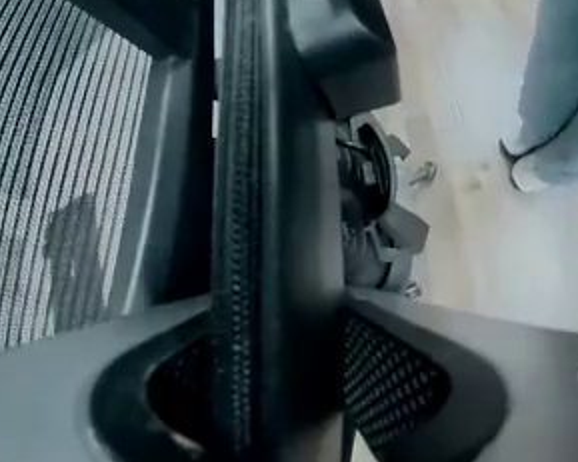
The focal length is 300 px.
Quick one: depth of point 545,209 (millimetres)? 772 millimeters or so.
Looking at this photo, what's the depth of point 503,139 (millimetres)? Its depth is about 821 millimeters.
Is point 487,25 more than 400 millimeters from where the picture was taken? True or false? True.
I'm wondering how far point 425,7 is from point 487,25. Measure in millimetres. Around 255 millimeters.
Guess how far point 495,301 is from the lens. Measure in millimetres. Looks like 865 millimeters.
